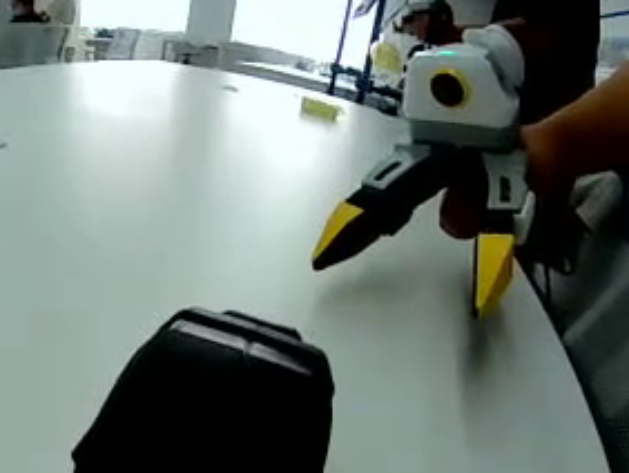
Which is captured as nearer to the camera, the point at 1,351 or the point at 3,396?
the point at 3,396

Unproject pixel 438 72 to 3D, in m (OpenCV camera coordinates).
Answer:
(0.082, -0.103, 0.279)

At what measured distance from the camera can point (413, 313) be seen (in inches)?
12.33

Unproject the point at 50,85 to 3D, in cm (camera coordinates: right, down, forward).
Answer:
(-50.4, -32.8, 81.1)

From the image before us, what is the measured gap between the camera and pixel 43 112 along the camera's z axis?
0.587m

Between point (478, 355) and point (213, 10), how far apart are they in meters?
5.950

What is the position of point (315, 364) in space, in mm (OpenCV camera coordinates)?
(1, 25, 92)

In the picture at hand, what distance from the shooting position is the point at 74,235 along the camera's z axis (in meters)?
0.277

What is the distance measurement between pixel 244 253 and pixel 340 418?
151mm

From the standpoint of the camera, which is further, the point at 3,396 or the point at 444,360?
the point at 444,360

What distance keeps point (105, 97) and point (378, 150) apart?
51.7 centimetres

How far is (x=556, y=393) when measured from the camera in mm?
280

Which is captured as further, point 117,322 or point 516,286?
point 516,286

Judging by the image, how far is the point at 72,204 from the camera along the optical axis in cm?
32.1

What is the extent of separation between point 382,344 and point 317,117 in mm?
919

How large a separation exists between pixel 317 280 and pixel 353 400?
0.375ft

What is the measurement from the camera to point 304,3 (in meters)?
5.195

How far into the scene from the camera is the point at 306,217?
0.424 metres

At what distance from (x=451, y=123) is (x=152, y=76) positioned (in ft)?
3.586

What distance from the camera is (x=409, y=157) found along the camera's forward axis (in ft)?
1.047

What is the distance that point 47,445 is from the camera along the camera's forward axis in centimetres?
13.4

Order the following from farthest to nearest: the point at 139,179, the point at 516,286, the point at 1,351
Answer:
the point at 516,286
the point at 139,179
the point at 1,351

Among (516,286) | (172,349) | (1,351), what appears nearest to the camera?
(172,349)
